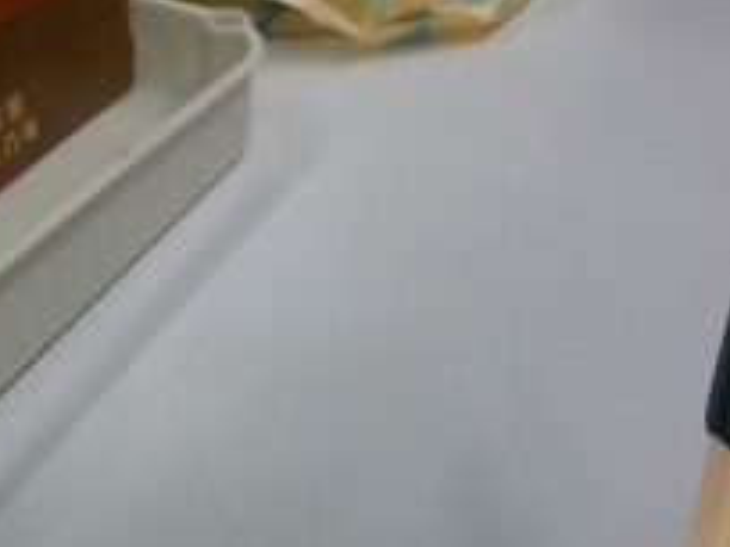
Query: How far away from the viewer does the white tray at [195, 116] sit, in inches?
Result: approx. 8.5 inches
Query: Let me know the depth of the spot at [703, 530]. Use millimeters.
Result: approx. 181 millimeters
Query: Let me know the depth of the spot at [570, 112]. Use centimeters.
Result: approx. 30.4 centimeters
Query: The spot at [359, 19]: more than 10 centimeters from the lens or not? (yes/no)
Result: yes
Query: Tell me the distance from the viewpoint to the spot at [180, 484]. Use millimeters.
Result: approx. 173 millimeters
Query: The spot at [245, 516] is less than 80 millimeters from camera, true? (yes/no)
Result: no
